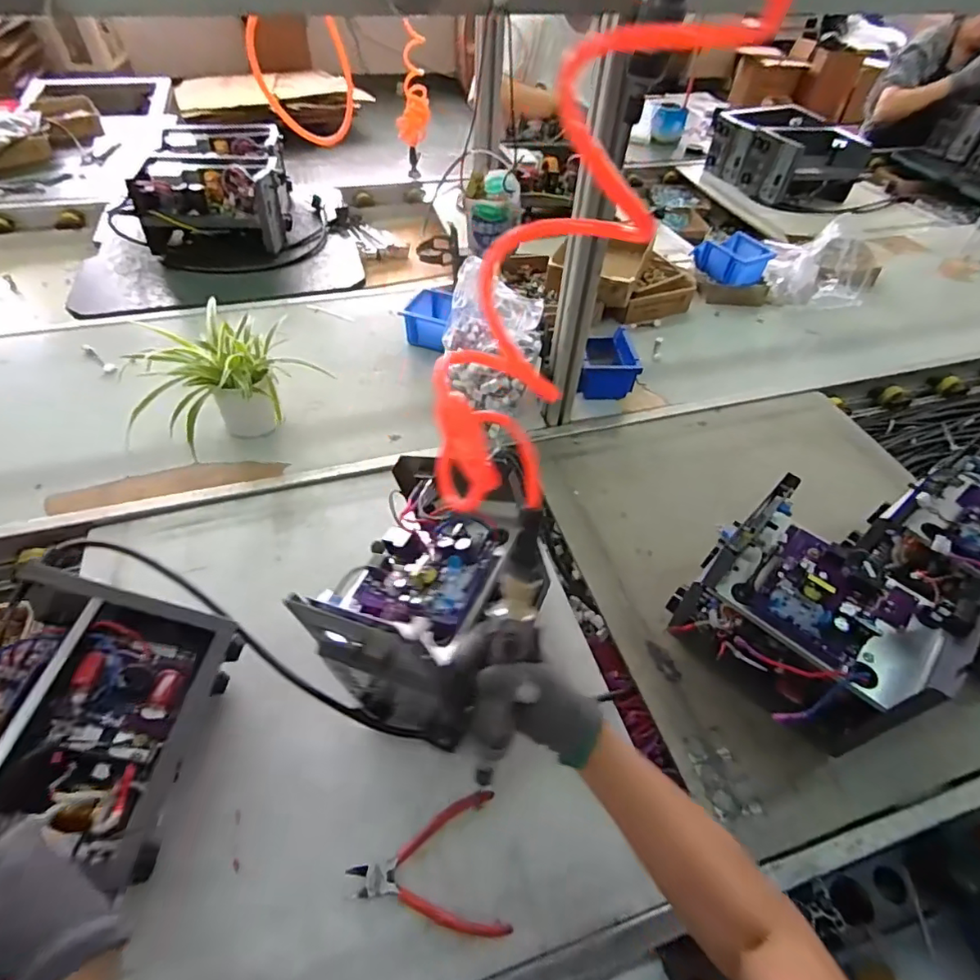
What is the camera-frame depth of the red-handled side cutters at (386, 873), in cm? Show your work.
Edges: (346, 870), (512, 932)
Actual size parallel to the image plane ≈ 16.2 cm
Size in pixels = √((512 - 346)² + (932 - 870)²) = 177 px
Focal length ≈ 530 px
Distance from the camera = focal length · actual size / size in pixels = 530 · 16.2 / 177 = 48.5 cm
